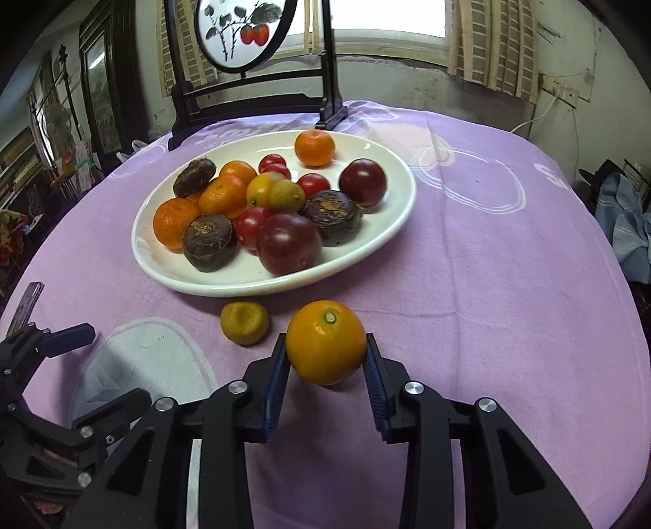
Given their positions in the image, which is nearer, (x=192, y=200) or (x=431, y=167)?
(x=192, y=200)

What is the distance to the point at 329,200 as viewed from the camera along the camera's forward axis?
0.565 feet

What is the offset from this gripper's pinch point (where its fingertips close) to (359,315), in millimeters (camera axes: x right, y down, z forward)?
(18, -13, 21)

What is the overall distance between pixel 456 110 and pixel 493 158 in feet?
2.36

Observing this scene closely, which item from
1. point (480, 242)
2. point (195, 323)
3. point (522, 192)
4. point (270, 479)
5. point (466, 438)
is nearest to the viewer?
point (466, 438)

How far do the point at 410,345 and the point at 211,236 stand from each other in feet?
0.47

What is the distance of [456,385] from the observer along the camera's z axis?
0.12 meters

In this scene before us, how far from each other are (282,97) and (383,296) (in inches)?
16.28

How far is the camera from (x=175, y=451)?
50mm

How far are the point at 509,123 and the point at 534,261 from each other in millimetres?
954

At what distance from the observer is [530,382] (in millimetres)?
105

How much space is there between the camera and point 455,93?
0.68 meters

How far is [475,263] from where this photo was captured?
166 millimetres

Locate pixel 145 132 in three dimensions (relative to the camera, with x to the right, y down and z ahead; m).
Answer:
(-1.147, -0.920, 1.073)

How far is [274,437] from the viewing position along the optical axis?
0.349 ft

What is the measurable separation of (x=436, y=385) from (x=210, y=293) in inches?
5.14

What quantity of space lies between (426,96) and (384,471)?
108.9cm

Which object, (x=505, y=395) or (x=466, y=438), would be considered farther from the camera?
(x=505, y=395)

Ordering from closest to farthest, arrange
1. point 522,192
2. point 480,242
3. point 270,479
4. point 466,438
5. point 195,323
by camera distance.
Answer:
point 466,438 → point 270,479 → point 195,323 → point 480,242 → point 522,192

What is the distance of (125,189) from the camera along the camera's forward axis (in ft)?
0.99

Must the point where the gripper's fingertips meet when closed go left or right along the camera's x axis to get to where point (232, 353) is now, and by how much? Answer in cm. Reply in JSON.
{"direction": "left", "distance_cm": 5.7}

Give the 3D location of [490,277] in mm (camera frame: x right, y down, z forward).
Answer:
(120, 0, 157)

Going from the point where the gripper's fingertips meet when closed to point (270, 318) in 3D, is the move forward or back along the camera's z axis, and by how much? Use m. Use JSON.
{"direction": "forward", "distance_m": 0.022}

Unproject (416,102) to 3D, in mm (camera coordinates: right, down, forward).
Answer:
(356, -693, 770)

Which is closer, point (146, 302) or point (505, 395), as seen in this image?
point (505, 395)

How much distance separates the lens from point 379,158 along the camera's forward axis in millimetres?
232

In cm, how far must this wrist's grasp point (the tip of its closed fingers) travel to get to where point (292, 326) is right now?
3.2
